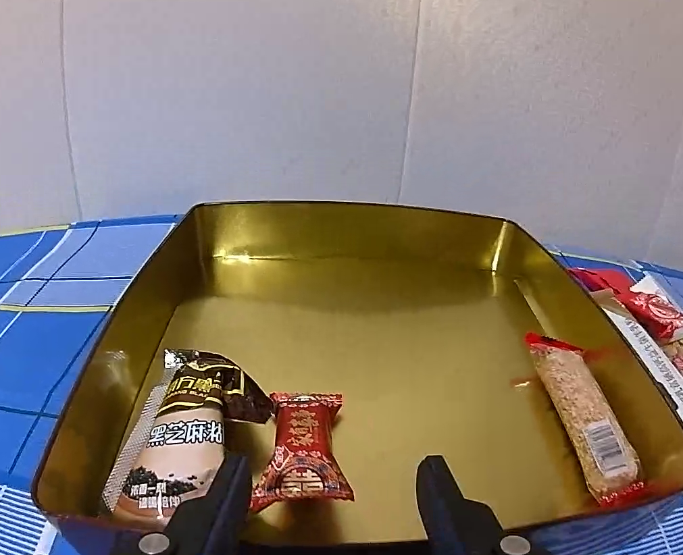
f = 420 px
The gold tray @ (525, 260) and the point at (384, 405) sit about 19.1 centimetres from each other.
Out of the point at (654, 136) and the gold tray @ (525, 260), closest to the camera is the gold tray @ (525, 260).
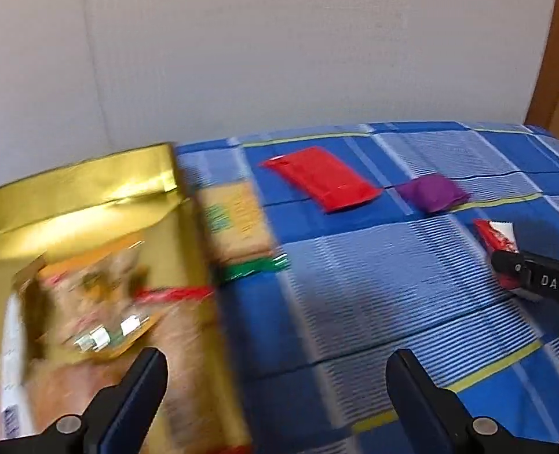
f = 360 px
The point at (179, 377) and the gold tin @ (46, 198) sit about 23.8 centimetres from each other.
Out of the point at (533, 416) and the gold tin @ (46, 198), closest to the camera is the point at (533, 416).
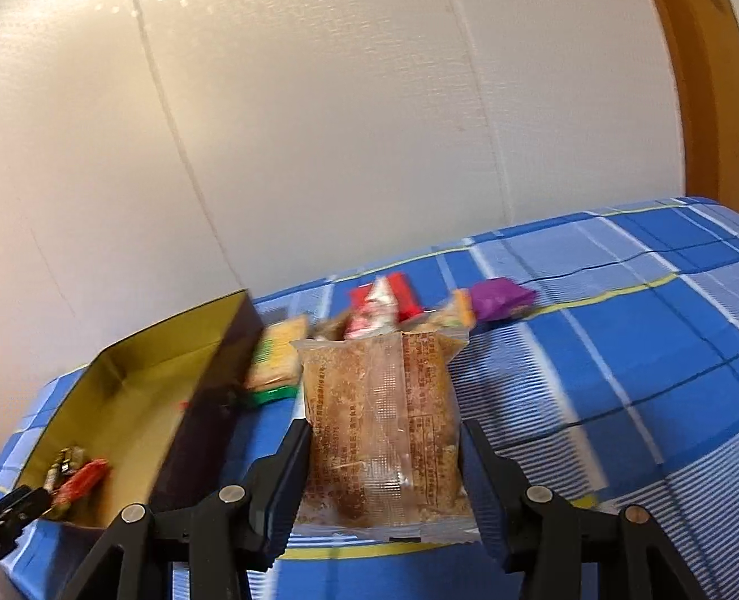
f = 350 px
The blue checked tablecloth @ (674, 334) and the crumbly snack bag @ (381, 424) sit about 22.6 centimetres from each other.
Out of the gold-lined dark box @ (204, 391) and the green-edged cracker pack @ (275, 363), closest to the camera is the gold-lined dark box.
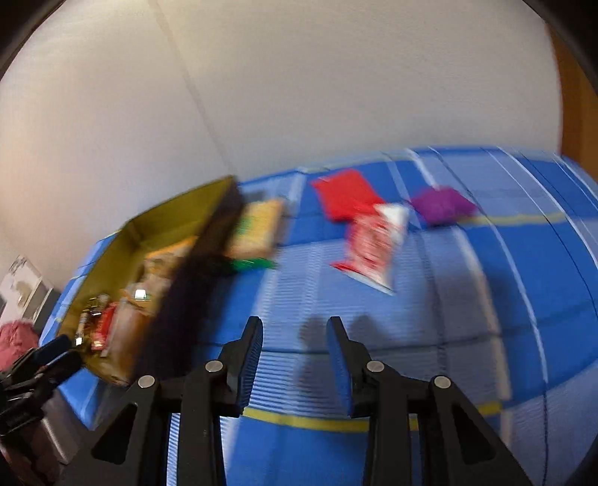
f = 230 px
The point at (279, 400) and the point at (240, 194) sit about 24.0 centimetres from each other.
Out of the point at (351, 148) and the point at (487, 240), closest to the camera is the point at (487, 240).
